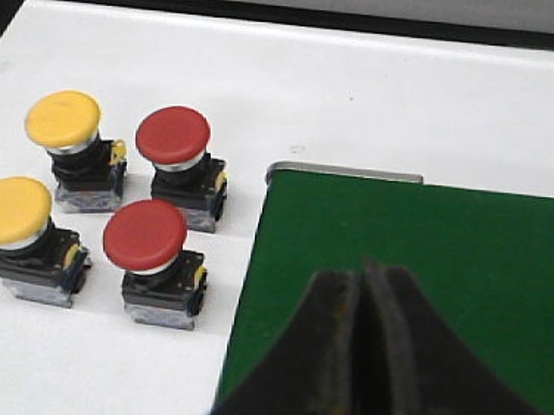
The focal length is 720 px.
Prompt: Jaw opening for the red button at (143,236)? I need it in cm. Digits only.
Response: 3.7

